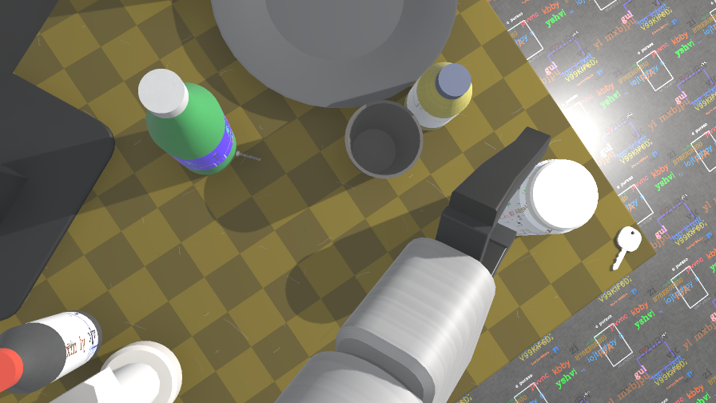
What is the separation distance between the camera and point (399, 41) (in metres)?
0.671

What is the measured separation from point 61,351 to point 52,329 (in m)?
0.021

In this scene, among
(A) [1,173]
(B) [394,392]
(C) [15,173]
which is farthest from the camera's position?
(C) [15,173]

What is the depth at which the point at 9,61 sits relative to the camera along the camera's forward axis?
0.533m

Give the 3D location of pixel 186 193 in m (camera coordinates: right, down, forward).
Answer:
(-0.174, -0.008, 0.645)

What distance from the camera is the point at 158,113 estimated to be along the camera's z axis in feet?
1.377

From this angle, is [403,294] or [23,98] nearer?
[403,294]

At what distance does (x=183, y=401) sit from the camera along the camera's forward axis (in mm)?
630

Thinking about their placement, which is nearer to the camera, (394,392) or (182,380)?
(394,392)

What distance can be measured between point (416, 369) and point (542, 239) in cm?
49.3

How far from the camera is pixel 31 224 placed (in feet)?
2.025

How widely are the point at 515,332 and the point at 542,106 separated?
0.800 ft

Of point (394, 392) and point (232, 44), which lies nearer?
point (394, 392)

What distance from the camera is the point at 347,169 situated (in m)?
0.664

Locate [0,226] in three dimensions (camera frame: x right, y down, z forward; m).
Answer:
(-0.345, 0.024, 0.614)

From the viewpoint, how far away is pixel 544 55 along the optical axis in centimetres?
164.3

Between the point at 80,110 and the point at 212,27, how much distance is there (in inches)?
6.14

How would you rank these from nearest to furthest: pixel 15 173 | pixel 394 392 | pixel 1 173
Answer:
pixel 394 392, pixel 1 173, pixel 15 173

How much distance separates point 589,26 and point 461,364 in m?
1.594

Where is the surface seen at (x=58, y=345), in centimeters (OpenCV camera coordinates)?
(-24.1, 11.6, 51.3)

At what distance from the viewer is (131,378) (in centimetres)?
53.4

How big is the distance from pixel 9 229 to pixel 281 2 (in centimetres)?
35.1

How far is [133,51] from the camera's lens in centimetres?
64.9
